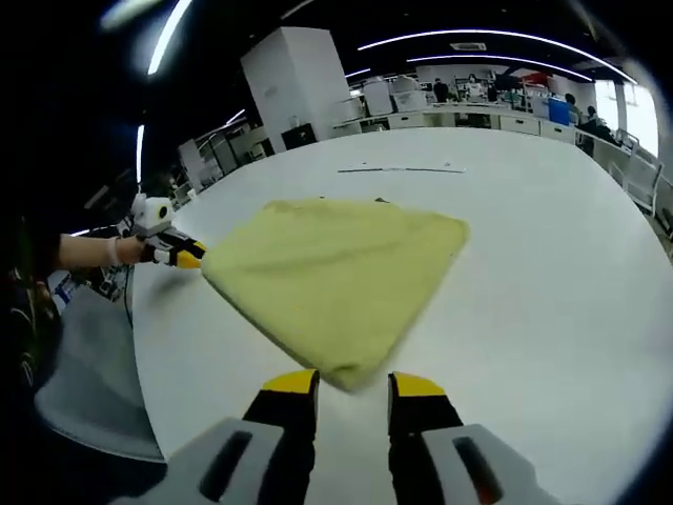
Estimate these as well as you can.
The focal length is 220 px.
The estimated depth of the spot at column 480, row 144 from the camera is 46.8 cm.
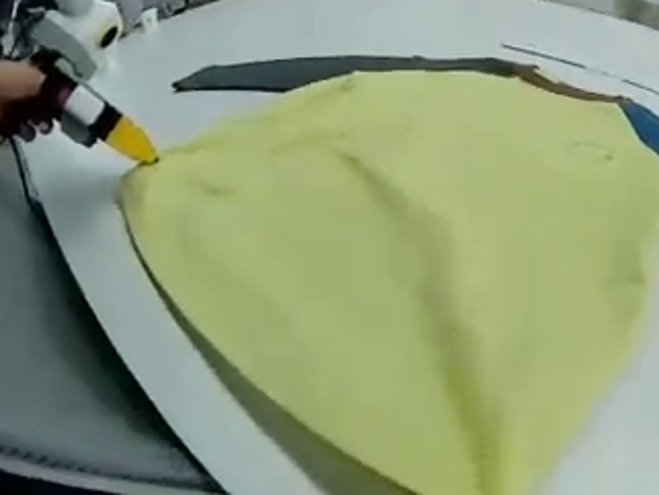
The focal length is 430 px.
The estimated depth of the spot at column 456, row 350 from the camera is 16.6 cm.
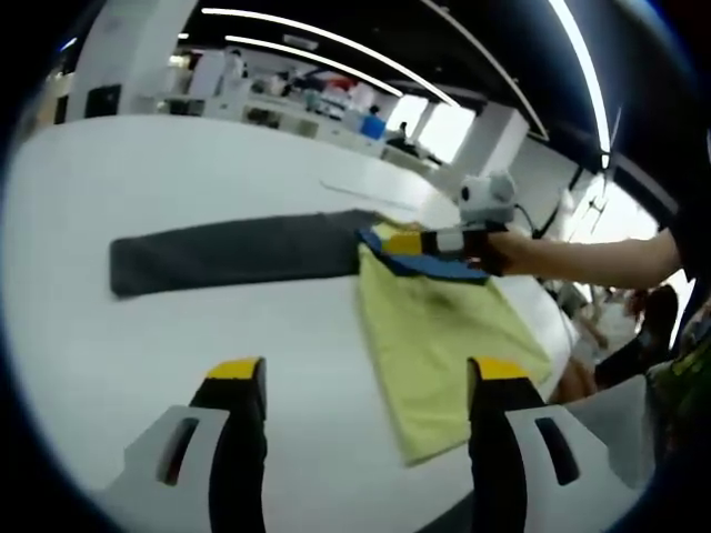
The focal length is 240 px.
The estimated depth of the spot at column 449, row 190 from the camera is 270.1 cm.
